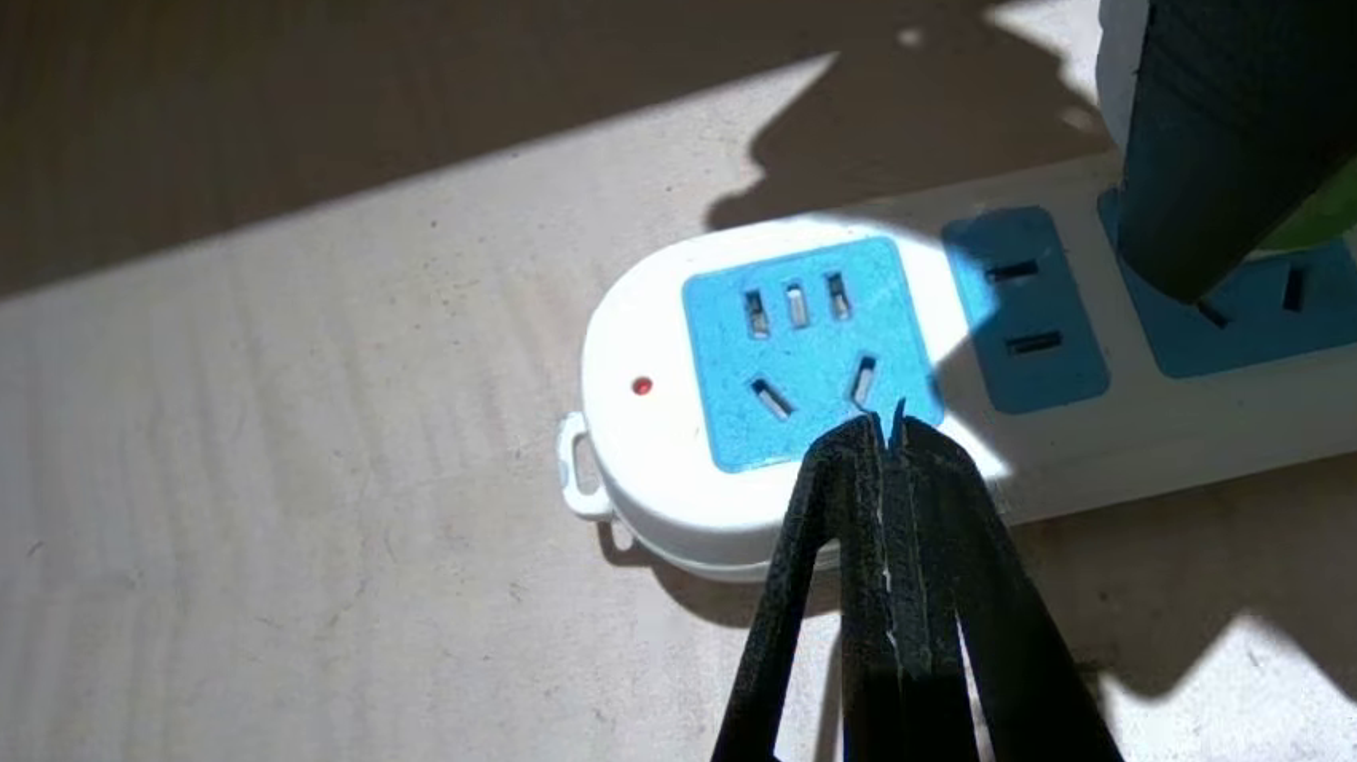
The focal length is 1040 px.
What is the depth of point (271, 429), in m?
0.223
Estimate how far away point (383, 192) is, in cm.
24.2
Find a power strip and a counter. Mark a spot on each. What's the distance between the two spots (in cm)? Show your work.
Power strip: pixel (793, 381), depth ≈ 15.4 cm
Counter: pixel (249, 620), depth ≈ 20.8 cm
Difference across the image ≈ 11.7 cm
Depth difference = 20.8 - 15.4 = 5.4 cm
Distance = sqrt(difference across the image^2 + depth difference^2) = sqrt(11.7^2 + 5.4^2) = 12.9 cm
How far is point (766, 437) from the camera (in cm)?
15.2
